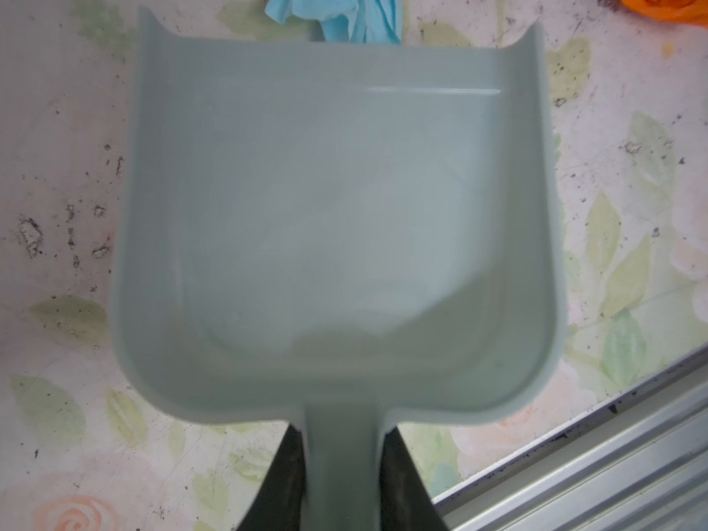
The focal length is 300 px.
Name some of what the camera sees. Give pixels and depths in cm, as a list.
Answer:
- dustpan [341,206]: 10.3 cm

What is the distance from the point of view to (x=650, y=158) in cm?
18.0

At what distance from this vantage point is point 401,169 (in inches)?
4.12

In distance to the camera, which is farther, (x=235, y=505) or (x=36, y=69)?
(x=235, y=505)

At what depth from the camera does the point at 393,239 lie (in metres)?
0.10

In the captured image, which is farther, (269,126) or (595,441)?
(595,441)

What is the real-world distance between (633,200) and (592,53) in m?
0.08

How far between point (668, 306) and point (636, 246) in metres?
0.04

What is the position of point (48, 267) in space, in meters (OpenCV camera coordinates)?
(-0.161, 0.001, 0.150)

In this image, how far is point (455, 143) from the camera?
0.346ft

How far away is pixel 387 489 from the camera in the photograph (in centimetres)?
7.0

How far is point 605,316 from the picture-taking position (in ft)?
0.63

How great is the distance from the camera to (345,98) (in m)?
0.10

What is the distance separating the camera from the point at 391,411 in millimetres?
77

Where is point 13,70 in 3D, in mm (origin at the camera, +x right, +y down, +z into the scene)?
(-165, -89, 135)

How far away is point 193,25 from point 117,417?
0.659 ft

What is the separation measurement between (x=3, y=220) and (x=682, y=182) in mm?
378

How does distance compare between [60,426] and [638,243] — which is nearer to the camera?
[60,426]
